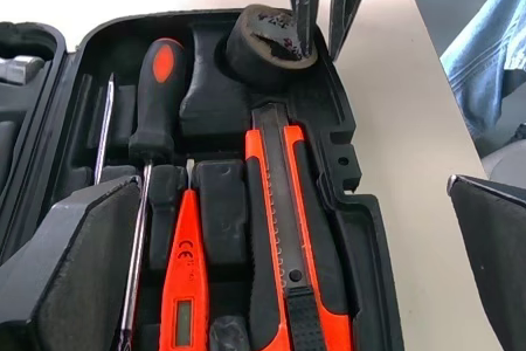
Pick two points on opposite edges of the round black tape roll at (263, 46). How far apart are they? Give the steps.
Actual size ≈ 4.4 cm
Edges: (241, 16), (291, 82)
Apparent size = √((291 - 241)² + (82 - 16)²) = 83 px
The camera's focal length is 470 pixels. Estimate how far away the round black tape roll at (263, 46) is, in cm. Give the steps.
Depth = focal length · actual size / apparent size = 470 · 4.4 / 83 = 24.9 cm
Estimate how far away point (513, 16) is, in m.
0.90
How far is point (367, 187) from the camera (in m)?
0.23
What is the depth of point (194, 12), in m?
0.28
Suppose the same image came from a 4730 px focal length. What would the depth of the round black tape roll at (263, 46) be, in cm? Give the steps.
Depth = focal length · actual size / apparent size = 4730 · 4.4 / 83 = 250.7 cm
